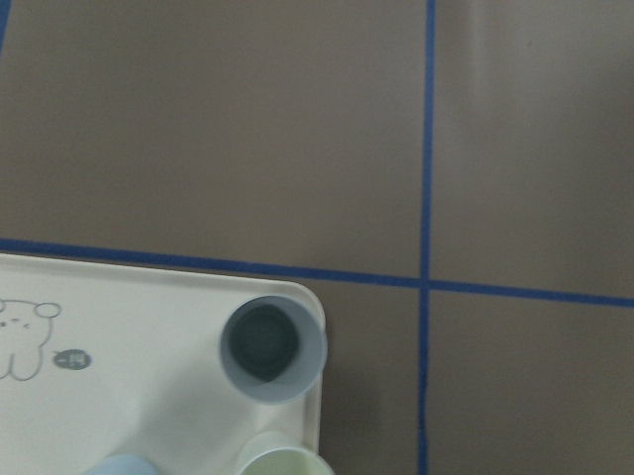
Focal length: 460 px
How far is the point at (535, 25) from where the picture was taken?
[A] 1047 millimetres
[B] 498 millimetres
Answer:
B
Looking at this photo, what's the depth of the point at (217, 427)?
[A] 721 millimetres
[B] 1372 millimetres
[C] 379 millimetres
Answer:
C
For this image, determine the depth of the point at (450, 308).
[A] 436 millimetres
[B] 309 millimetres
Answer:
A
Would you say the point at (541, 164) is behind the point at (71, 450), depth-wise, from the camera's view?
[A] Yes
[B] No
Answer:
A
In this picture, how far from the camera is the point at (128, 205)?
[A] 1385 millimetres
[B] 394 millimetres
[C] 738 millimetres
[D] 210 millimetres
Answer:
B
